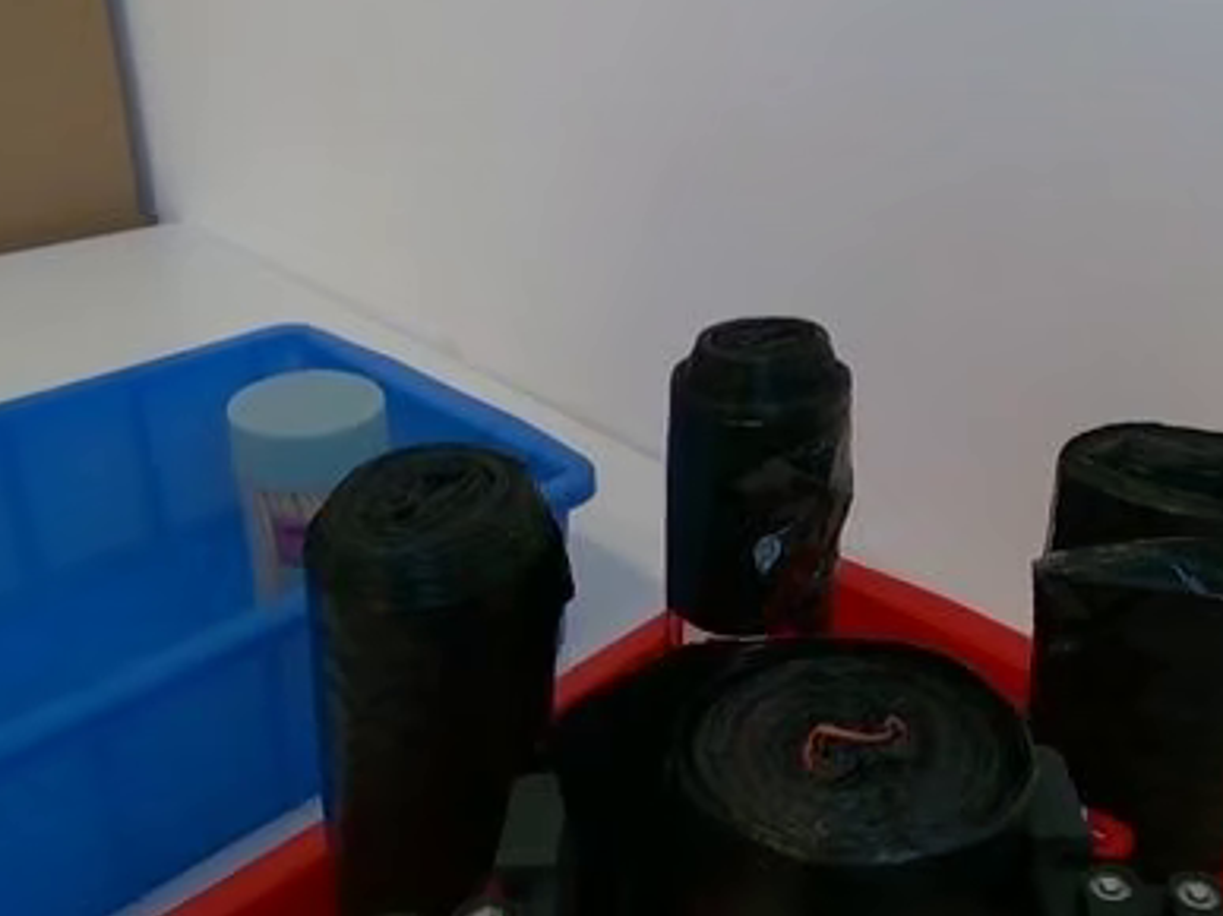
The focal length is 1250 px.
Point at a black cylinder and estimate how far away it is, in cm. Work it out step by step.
Pixel: (760, 488)
Endpoints: (668, 478), (851, 478)
Size in the image = 851 - 668 = 183 px
Physical size ≈ 4.1 cm
Depth = focal length · physical size / size in the image = 1250 · 4.1 / 183 = 28.0 cm
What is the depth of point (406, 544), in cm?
18.8
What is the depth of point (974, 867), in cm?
14.6
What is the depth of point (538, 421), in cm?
59.1
